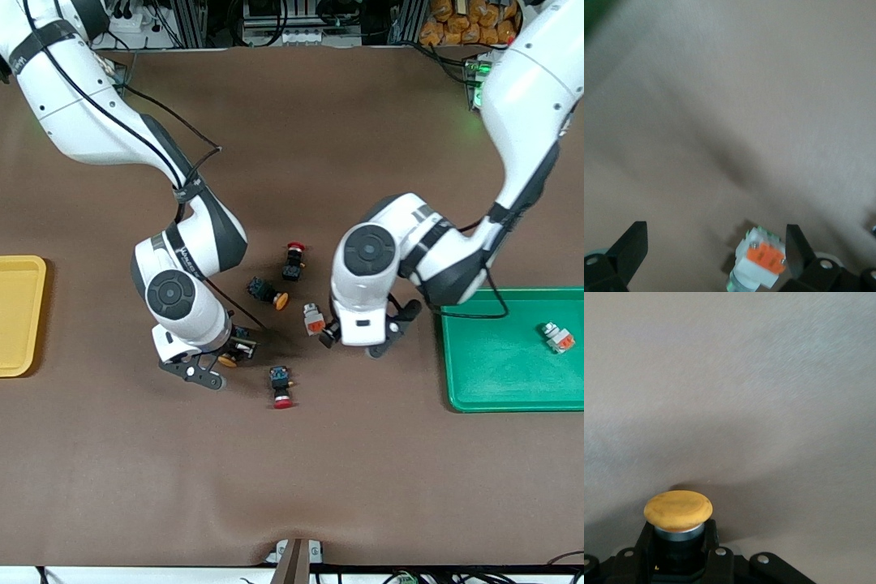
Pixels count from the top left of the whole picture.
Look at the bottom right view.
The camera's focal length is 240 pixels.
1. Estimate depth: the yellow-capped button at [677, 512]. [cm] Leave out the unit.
14
